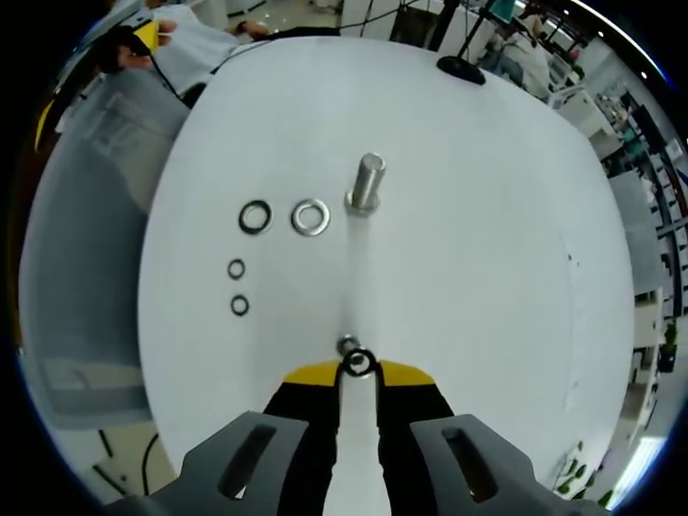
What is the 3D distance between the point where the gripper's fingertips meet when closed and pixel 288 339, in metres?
0.079

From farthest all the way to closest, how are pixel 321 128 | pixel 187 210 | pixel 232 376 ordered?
pixel 321 128
pixel 187 210
pixel 232 376

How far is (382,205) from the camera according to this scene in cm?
21.3

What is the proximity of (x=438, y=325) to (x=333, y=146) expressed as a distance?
0.209 m

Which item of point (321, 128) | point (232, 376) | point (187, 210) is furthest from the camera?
point (321, 128)

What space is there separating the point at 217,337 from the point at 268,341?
50 mm

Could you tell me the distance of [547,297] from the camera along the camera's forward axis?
21.8cm

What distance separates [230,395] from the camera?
161 mm

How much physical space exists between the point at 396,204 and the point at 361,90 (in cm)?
18.7

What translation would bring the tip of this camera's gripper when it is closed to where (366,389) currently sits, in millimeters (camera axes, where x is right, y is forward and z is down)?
(8, 51, 49)

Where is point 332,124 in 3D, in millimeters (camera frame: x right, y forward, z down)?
(-23, 230, -161)

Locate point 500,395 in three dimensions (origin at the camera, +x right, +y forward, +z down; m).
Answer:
(0.168, 0.186, 0.150)

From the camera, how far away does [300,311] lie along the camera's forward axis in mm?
185

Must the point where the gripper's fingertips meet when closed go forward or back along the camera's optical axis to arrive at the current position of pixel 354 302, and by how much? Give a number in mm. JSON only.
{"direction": "forward", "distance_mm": 66}

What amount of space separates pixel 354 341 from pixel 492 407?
0.608 feet

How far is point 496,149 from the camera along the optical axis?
256mm

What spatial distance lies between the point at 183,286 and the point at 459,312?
26.9cm

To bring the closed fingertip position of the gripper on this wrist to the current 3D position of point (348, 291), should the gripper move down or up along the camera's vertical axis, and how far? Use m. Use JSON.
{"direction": "up", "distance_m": 0.037}

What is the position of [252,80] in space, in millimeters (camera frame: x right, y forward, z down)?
(-155, 241, -282)

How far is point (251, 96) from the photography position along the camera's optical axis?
0.232 m

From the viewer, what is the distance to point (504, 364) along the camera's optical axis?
0.635 ft

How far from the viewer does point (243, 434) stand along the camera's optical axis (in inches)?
1.92

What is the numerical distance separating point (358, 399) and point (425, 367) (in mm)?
67

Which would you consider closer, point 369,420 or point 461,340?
point 369,420

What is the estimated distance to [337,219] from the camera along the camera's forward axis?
0.672ft

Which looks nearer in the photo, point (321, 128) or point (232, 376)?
point (232, 376)

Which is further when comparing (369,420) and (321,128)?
(321,128)
